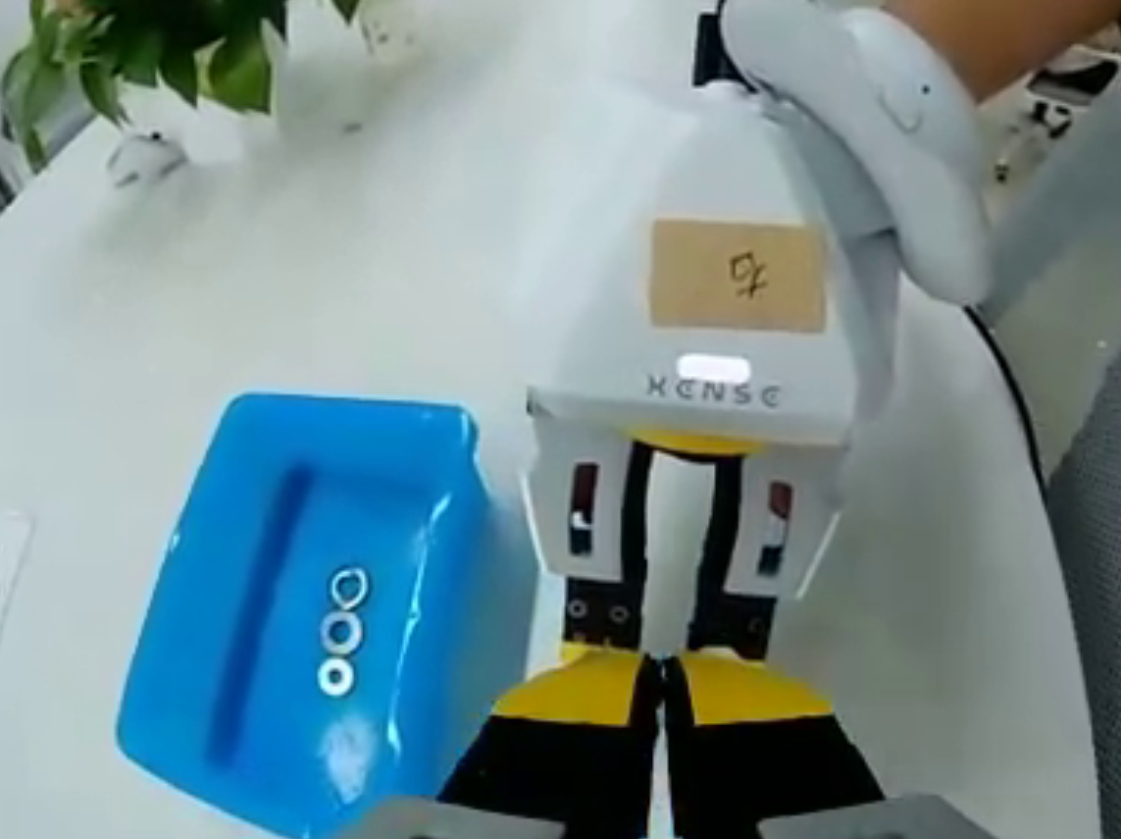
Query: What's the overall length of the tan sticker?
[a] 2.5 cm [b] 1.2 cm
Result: a
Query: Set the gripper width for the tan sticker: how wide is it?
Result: 1.5 cm.
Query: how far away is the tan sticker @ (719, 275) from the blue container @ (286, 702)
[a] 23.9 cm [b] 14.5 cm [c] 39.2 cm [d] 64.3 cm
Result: a
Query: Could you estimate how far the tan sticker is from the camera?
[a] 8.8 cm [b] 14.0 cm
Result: a
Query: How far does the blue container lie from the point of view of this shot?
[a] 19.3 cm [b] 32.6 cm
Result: a
